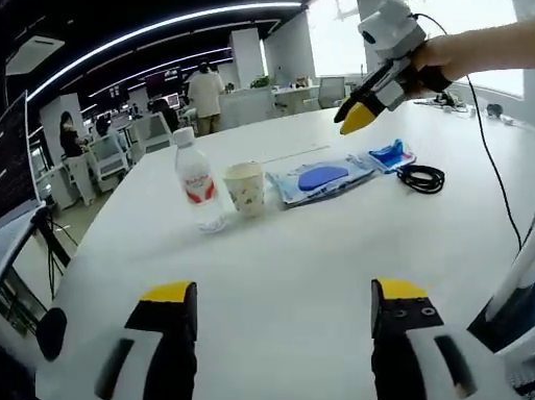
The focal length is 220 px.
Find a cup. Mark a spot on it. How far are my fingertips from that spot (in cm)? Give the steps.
Where the fingertips would meet: at (280, 271), depth ≈ 12.4 cm
Cup: at (243, 178), depth ≈ 34.4 cm
Forward = object depth - fingertip depth = 34.4 - 12.4 = 22.0 cm
Right of the fingertips ≈ -6.2 cm
Down from the fingertips ≈ -6.3 cm
Distance = √(forward² + right² + down²) = √(22.0² + (-6.2)² + (-6.3)²) = 23.7 cm
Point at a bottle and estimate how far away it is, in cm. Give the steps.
Position in the image: (192, 168)
Opposite edges: (182, 186), (212, 174)
Size in the image = √((212 - 182)² + (186 - 174)²) = 32 px
Real size ≈ 4.8 cm
Depth = focal length · real size / size in the image = 220 · 4.8 / 32 = 33.0 cm
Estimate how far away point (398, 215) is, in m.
0.32
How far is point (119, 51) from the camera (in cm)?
328.8
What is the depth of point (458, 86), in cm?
163.4
